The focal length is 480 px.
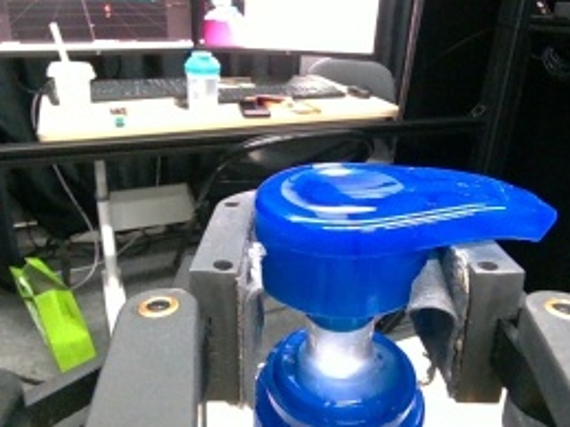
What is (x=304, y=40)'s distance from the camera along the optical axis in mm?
1562

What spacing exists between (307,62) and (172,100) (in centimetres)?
77.2

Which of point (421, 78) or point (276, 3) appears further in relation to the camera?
point (276, 3)

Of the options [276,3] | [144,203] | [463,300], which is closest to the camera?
[463,300]

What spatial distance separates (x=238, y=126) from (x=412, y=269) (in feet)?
3.68

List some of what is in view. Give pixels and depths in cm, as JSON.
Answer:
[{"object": "blue collar", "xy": [335, 410], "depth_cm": 9.3}]

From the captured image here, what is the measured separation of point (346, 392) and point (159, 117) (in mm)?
1199

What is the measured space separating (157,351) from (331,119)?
125.4cm

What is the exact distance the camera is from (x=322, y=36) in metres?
1.57

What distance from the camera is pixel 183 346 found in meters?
0.06

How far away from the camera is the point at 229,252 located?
0.08m

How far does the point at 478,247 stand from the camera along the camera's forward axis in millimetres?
86

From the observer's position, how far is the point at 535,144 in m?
1.32

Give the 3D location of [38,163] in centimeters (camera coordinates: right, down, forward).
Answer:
(-48.0, -9.7, 93.8)

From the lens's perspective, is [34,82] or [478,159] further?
[34,82]

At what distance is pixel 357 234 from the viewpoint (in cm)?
8.2

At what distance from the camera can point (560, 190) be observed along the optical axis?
1.28 m

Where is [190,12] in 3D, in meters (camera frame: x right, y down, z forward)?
(-0.292, -0.624, 1.473)
